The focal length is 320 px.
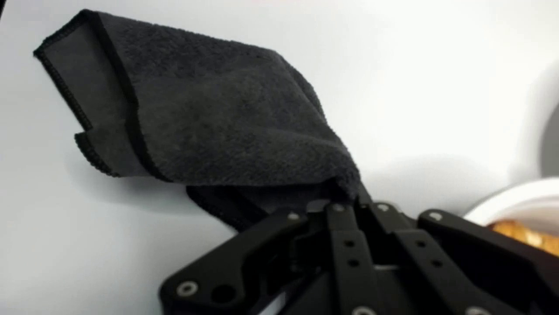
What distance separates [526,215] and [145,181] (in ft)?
0.708

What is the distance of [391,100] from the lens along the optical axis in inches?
8.54

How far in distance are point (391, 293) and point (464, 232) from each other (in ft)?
0.140

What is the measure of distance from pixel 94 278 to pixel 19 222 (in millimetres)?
59

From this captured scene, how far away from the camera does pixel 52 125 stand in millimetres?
209

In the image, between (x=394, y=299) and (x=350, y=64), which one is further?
(x=350, y=64)

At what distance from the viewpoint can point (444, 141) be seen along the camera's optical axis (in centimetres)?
21.4

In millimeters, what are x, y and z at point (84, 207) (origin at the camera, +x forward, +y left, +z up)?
(204, 125, -31)

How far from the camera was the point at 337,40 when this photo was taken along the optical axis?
222 millimetres

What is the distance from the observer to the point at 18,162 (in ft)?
0.674

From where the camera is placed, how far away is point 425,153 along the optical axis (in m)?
0.213

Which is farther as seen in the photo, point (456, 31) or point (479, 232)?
point (456, 31)

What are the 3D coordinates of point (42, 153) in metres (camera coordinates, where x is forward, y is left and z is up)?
(0.207, 0.154, 0.004)

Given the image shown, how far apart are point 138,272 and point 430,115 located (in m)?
0.216

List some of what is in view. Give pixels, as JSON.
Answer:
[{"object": "towel", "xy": [227, 109]}]

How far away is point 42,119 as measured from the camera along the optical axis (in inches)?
8.25

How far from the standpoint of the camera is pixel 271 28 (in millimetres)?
222
